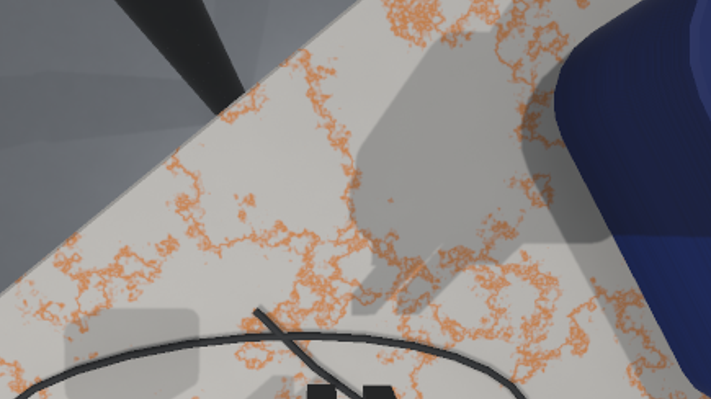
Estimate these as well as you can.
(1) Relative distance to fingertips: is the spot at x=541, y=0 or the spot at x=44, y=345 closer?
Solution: the spot at x=44, y=345
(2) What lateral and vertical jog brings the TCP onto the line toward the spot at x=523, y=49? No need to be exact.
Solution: right by 8 cm; up by 14 cm
